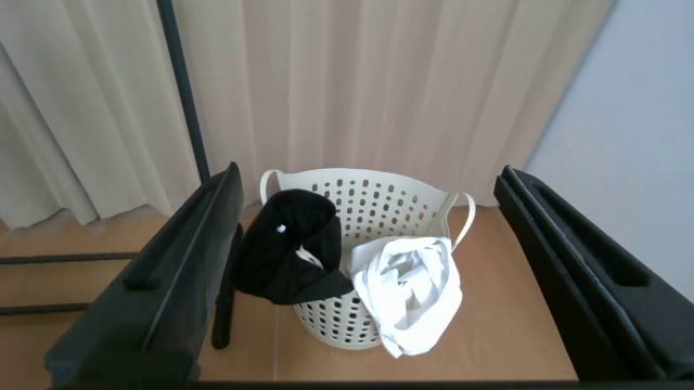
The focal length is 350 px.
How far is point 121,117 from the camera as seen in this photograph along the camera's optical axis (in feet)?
2.994

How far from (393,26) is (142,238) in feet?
3.158

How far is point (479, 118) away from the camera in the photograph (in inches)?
41.71

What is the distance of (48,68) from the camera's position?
80.7 cm

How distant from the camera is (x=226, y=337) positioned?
0.879 meters

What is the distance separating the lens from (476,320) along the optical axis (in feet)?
3.245

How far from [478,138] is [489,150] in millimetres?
72

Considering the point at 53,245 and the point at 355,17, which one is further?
the point at 53,245

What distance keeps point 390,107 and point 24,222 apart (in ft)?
3.768

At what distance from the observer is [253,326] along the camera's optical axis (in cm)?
92.3

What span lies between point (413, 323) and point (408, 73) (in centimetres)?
63.8

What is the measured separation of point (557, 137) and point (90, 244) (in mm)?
1459

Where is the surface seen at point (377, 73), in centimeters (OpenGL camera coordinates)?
(8.3, 31.5, -91.7)

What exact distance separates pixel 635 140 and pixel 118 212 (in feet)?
4.741

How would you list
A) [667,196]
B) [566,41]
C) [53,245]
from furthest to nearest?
[53,245] > [566,41] > [667,196]

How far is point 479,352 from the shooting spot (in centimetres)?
92.1

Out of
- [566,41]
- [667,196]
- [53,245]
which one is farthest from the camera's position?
[53,245]

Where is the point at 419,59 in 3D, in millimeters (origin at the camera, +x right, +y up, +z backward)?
(188, 349, -909)

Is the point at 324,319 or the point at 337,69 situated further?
the point at 337,69

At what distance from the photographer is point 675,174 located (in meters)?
0.734

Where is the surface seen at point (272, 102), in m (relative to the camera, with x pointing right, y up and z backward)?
(-0.197, 0.248, -0.953)

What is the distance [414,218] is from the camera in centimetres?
94.5

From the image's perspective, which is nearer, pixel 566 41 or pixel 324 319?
pixel 324 319
